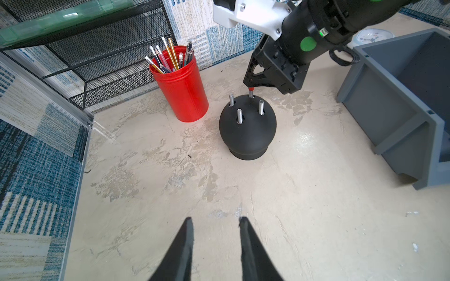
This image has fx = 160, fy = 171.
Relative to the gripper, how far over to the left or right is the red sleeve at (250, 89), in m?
Probably 0.060 metres right.
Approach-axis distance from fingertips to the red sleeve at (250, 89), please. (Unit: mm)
Approx. 228 millimetres.
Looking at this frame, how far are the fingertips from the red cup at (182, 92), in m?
Around 0.322 metres to the red cup at (182, 92).
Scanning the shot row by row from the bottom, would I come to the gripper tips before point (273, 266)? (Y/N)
N.
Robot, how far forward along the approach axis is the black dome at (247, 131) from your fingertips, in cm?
About 18.9 centimetres.
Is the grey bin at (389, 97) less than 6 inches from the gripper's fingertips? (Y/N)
N.
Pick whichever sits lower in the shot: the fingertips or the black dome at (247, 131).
In the shot, the fingertips appear lower than the black dome at (247, 131).
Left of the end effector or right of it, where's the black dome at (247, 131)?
Should be right.
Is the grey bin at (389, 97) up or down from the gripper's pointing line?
The gripper should go up.
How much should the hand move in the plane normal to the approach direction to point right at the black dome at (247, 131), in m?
Shift 0.052 metres right and 0.031 metres down.
